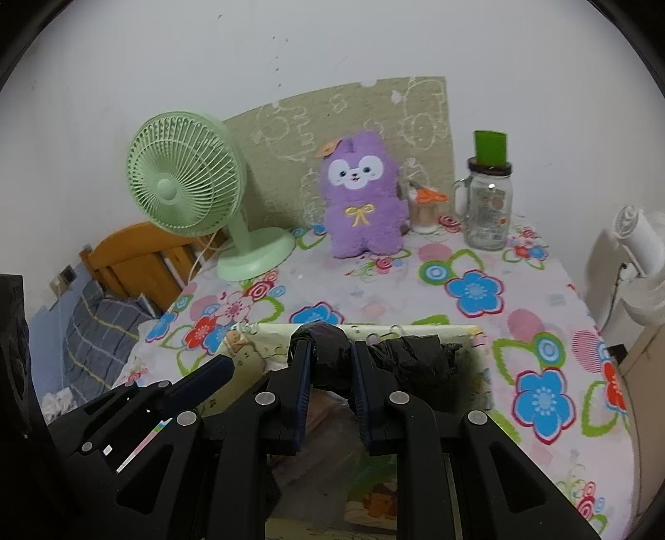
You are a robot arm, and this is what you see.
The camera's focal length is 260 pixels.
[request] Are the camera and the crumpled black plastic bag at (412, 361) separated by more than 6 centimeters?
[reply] Yes.
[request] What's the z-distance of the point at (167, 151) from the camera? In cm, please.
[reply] 26.2
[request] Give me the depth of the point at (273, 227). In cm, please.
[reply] 54.7
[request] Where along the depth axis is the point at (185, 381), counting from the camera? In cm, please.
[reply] 11.8
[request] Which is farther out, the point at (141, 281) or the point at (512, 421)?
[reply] point at (141, 281)
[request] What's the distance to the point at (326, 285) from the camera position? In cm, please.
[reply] 38.2
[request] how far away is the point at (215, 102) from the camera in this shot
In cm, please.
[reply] 39.9
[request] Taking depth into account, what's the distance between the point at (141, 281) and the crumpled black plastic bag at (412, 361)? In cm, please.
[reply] 102.6
